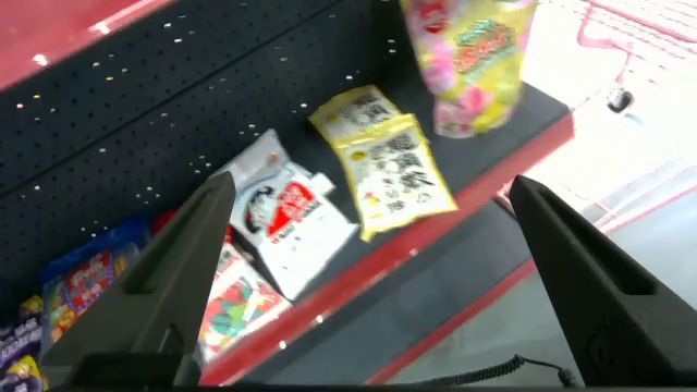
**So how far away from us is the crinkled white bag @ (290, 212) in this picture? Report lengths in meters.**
approximately 0.509 meters

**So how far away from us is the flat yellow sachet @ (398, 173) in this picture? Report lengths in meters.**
approximately 0.523 meters

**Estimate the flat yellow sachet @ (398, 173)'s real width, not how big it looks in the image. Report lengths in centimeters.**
approximately 12.6 centimeters

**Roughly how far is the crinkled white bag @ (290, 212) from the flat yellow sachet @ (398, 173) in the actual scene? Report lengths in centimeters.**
approximately 16.5 centimeters

